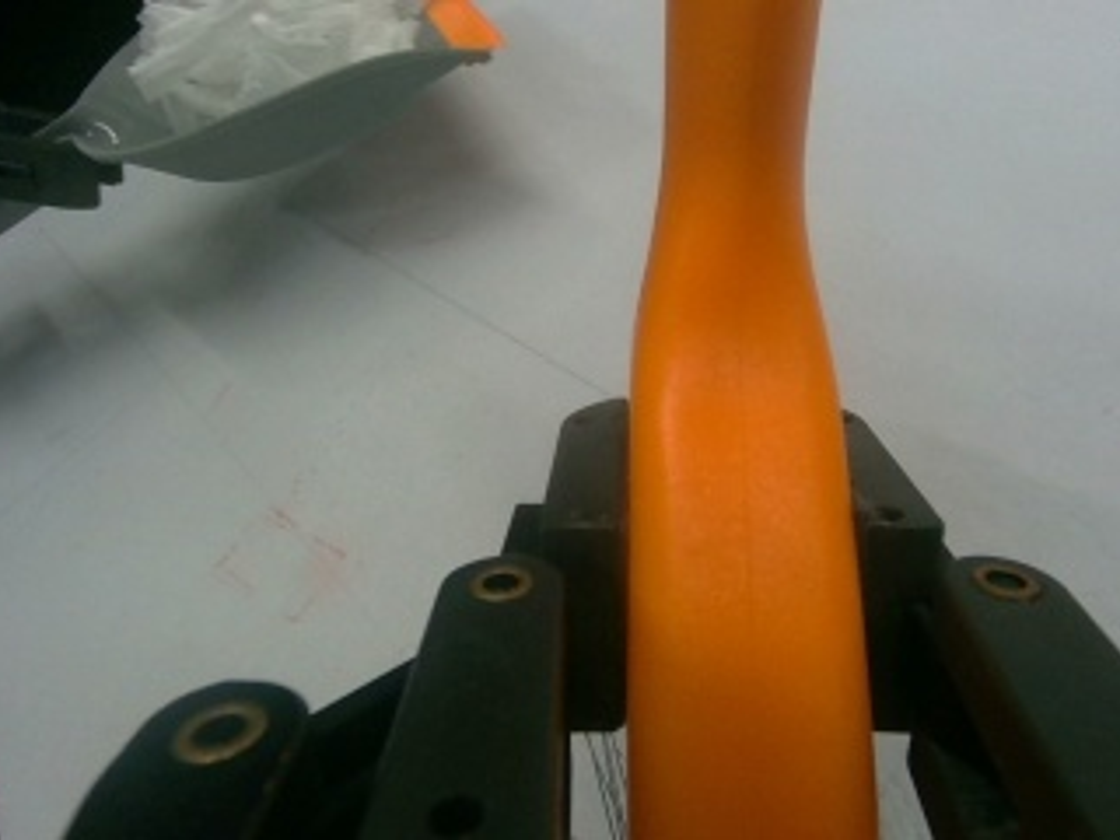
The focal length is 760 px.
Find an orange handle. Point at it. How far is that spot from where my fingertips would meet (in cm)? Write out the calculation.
Where the fingertips would meet: pixel (699, 463), depth: about 11.2 cm
Orange handle: pixel (750, 719), depth: about 6.7 cm
Forward = object depth - fingertip depth = 6.7 - 11.2 = -4.5 cm
Right of the fingertips: about 0.1 cm
Down from the fingertips: about 2.0 cm
Straight-line distance = sqrt(forward^2 + right^2 + down^2) = sqrt((-4.5)^2 + 0.1^2 + 2.0^2) = 4.9 cm
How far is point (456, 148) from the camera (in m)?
0.34
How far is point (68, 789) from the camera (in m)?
0.21
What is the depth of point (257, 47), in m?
0.26
